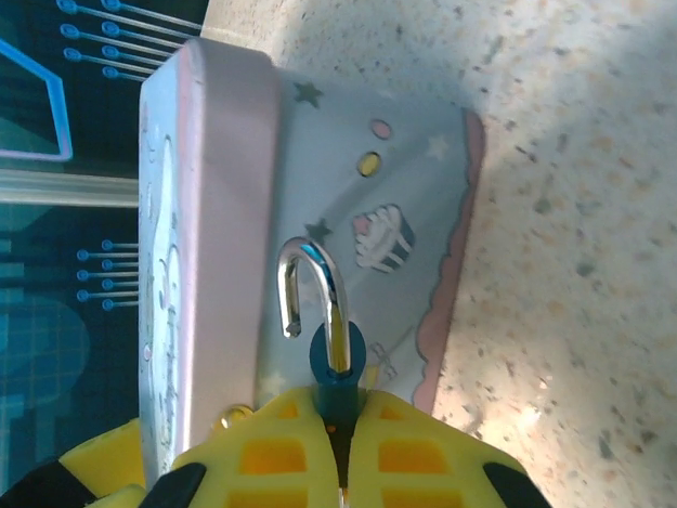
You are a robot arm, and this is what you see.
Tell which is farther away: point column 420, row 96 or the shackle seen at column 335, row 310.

point column 420, row 96

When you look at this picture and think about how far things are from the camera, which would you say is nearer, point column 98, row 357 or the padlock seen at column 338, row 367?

the padlock seen at column 338, row 367

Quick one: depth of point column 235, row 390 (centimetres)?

9.9 centimetres

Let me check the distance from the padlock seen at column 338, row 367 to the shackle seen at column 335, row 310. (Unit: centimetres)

1.1 centimetres

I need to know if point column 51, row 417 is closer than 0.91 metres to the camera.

yes

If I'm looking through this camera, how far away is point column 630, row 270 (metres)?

0.081 metres

